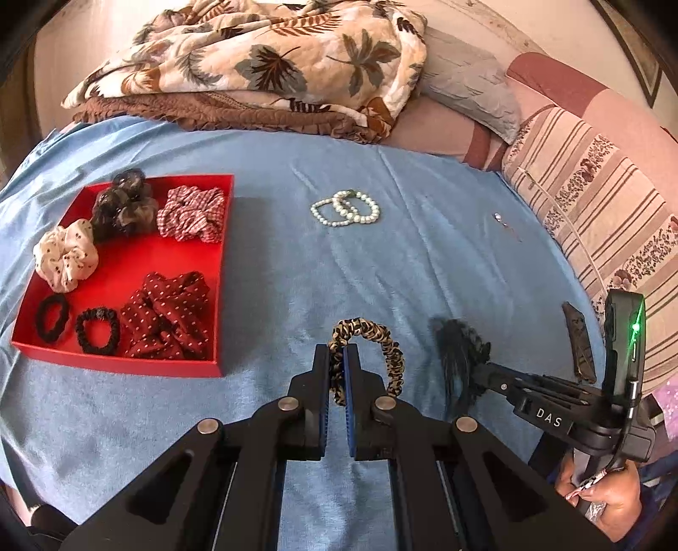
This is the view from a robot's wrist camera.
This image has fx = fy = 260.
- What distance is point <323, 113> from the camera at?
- 46.0 centimetres
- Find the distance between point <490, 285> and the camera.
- 33.4 centimetres
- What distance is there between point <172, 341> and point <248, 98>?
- 47.4 centimetres
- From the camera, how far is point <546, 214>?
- 49.5 centimetres
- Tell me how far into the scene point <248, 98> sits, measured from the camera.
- 39.7 centimetres
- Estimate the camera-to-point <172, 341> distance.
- 16.0 centimetres
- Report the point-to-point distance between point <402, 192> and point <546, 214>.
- 44.0 centimetres
